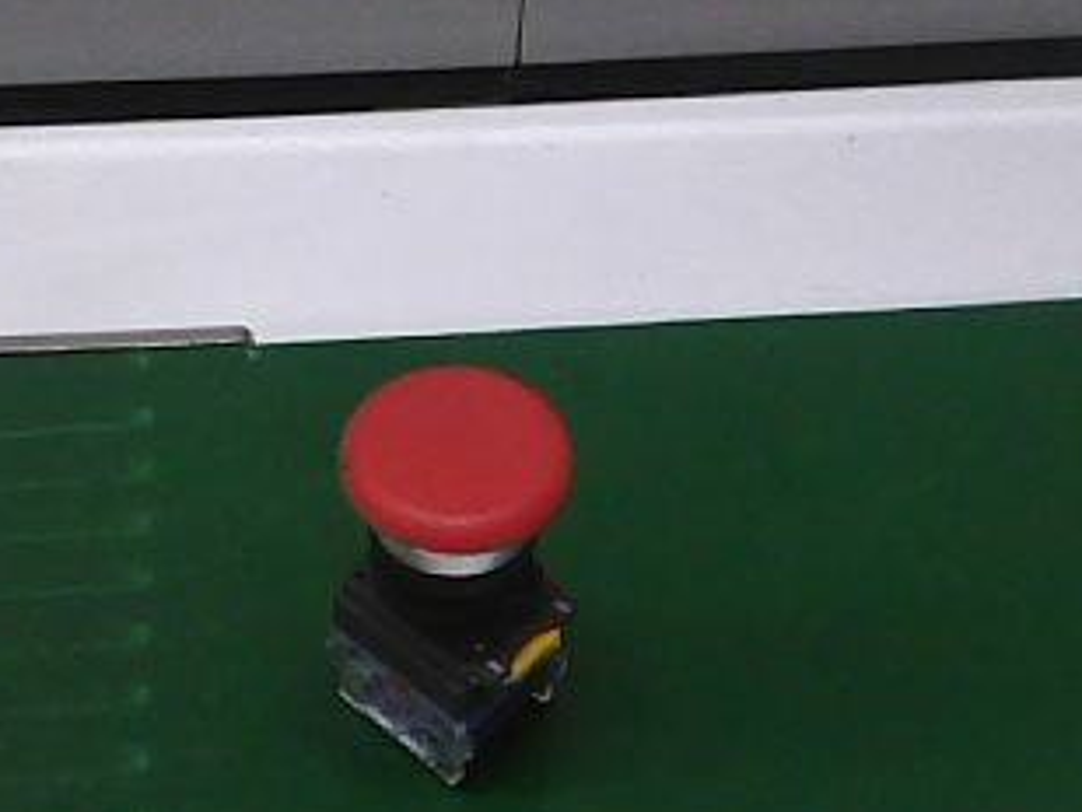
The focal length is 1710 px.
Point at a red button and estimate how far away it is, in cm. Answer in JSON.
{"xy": [460, 449], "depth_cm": 28.2}
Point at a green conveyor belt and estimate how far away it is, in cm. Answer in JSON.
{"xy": [1045, 589], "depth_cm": 35.4}
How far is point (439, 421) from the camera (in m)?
0.286
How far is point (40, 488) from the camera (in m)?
0.371
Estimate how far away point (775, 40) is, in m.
0.548
